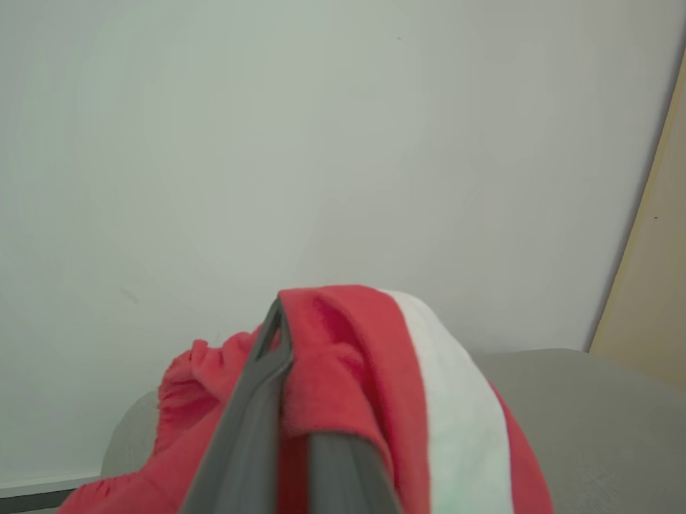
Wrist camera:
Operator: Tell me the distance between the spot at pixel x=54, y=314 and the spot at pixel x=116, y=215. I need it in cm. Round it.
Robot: 19 cm
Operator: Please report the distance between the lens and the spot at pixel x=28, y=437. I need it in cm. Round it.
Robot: 51 cm
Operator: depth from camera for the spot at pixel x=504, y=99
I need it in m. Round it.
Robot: 0.83 m
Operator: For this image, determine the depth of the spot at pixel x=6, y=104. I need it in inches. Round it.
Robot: 17 in
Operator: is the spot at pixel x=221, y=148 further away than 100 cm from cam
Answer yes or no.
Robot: no
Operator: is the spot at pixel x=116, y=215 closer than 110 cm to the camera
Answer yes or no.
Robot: yes
